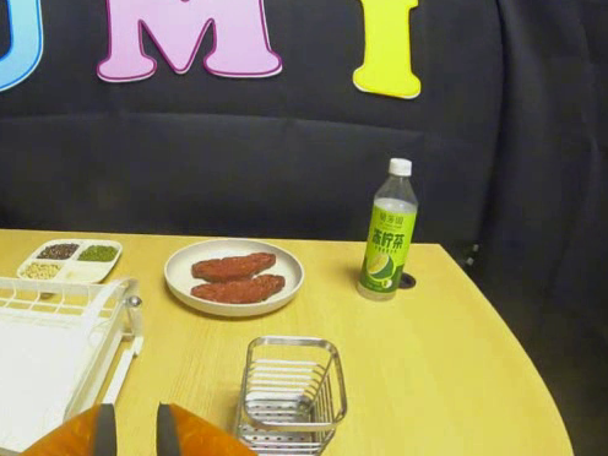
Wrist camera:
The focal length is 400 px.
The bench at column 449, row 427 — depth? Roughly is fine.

0.34 meters

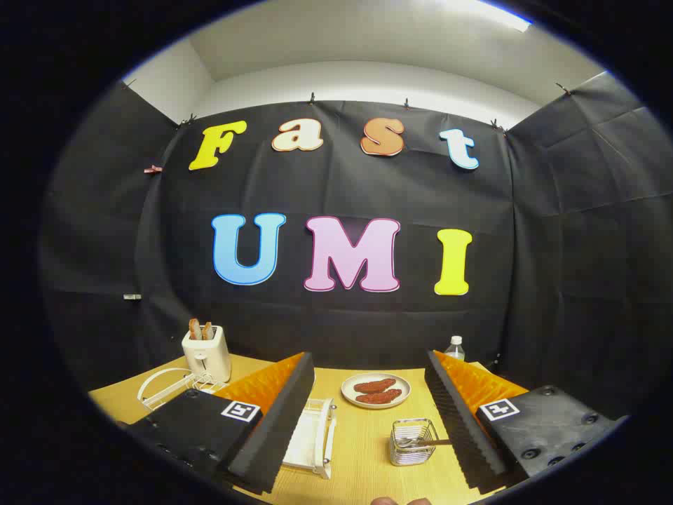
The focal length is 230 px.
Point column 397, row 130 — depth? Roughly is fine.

0.84 meters

